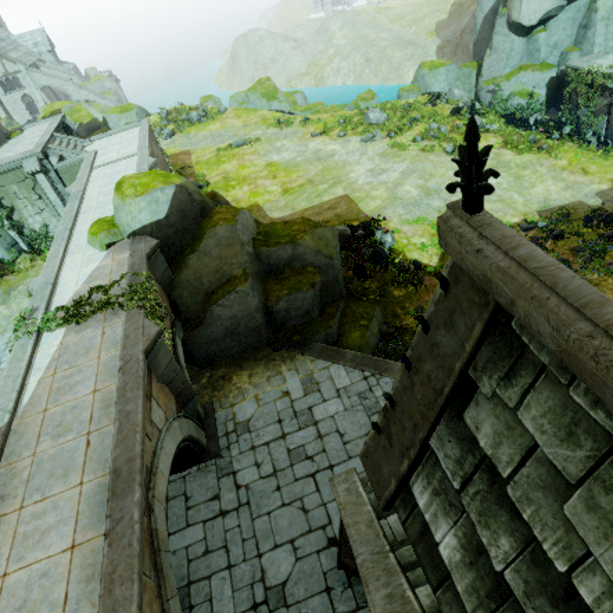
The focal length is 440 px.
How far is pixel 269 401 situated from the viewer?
16.3 metres

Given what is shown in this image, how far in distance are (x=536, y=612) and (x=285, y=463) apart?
11.3 meters

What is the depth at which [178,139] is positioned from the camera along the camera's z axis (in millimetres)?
40120

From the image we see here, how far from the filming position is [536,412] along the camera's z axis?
3.67 meters

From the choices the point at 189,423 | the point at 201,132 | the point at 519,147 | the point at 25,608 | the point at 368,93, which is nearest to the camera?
the point at 25,608

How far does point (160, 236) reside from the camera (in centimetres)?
1714

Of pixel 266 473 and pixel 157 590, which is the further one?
pixel 266 473

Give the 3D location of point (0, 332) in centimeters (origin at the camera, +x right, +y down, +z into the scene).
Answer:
(-1628, 125, 2370)

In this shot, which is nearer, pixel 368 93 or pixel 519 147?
pixel 519 147

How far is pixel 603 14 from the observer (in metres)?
25.1

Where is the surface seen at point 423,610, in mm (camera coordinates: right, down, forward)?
(1312, 3375, 5362)

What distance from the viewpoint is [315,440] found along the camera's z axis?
14787mm

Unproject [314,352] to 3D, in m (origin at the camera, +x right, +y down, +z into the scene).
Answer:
(0.29, 1.71, 17.44)

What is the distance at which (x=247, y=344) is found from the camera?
1812 centimetres

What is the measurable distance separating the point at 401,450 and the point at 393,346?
518 inches

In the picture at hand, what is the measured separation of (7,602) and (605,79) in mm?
32446

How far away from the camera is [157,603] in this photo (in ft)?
28.4

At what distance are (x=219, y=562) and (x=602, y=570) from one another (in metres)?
11.7

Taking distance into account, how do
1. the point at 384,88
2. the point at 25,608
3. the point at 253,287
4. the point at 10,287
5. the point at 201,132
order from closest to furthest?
the point at 25,608
the point at 253,287
the point at 10,287
the point at 201,132
the point at 384,88

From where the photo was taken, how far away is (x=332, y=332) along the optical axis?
17979 mm

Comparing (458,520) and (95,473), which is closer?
(458,520)

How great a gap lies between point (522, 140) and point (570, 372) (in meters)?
27.4

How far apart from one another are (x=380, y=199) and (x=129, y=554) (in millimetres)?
20449
